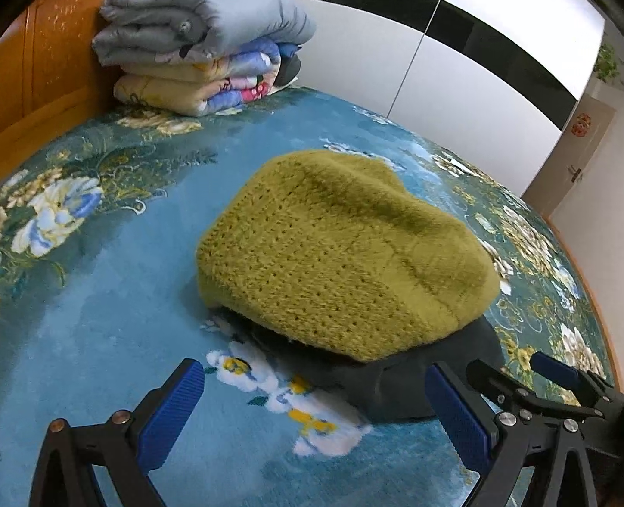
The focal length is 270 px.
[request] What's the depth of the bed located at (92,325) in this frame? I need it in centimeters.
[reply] approx. 20.5 cm
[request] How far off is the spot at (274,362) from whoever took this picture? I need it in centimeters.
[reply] approx. 24.5 cm
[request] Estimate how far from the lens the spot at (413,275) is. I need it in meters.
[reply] approx. 0.238 m
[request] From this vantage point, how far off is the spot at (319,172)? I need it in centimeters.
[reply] approx. 23.9 cm
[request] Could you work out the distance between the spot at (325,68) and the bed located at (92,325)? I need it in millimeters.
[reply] approx. 1575 mm
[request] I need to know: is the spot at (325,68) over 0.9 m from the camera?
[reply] yes
